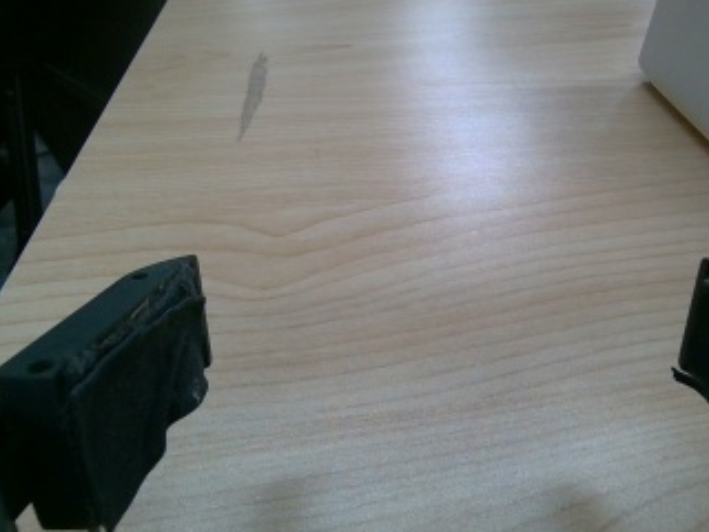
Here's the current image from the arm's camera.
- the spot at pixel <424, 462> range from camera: 118 mm
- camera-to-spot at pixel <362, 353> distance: 141 mm
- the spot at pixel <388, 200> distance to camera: 188 mm
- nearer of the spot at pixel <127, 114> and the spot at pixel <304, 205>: the spot at pixel <304, 205>
